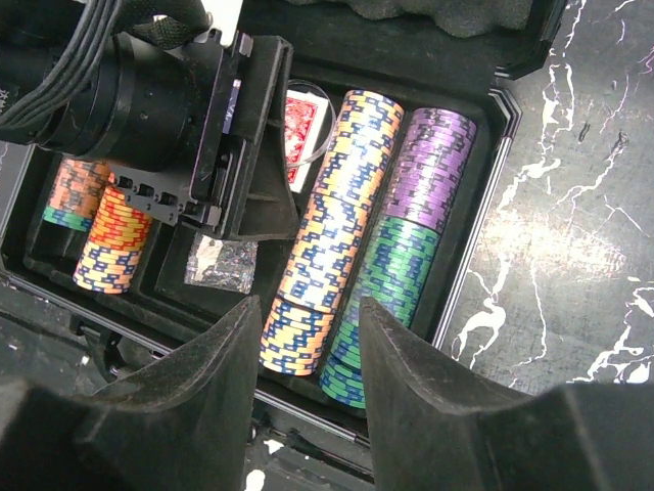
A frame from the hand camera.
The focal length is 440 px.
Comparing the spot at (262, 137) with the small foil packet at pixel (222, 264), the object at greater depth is the small foil packet at pixel (222, 264).
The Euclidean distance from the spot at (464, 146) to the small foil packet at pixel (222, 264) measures 7.1 in.
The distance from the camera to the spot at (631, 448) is 1.2 in.
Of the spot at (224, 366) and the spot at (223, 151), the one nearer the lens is the spot at (224, 366).
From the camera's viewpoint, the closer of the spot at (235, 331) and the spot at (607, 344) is the spot at (235, 331).
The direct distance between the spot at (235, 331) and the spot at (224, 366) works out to 0.8 in.
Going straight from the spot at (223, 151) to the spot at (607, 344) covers 9.7 in.
